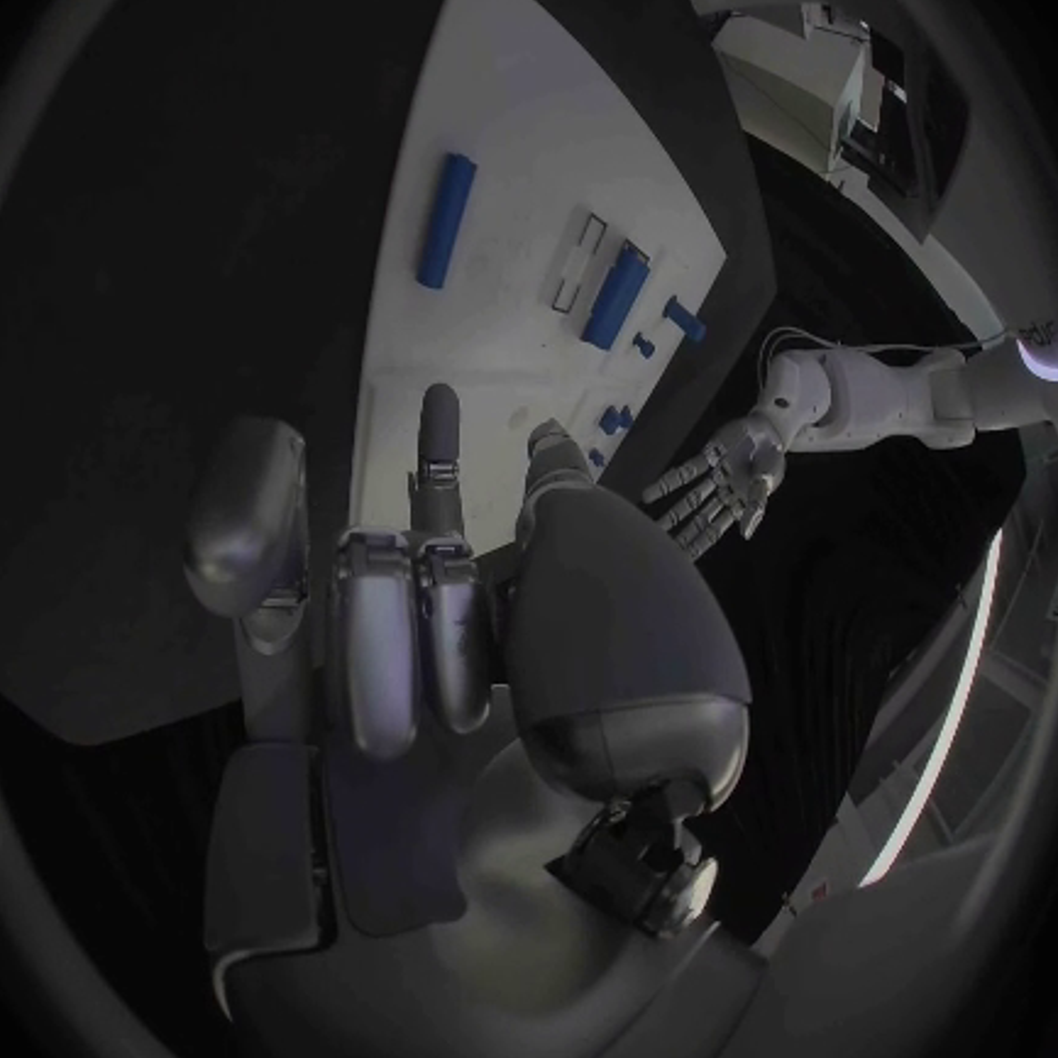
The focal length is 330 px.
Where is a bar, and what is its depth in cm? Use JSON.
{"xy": [448, 218], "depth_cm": 12.1}
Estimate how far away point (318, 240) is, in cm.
11.3
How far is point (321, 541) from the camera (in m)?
0.227
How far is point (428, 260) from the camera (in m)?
0.132
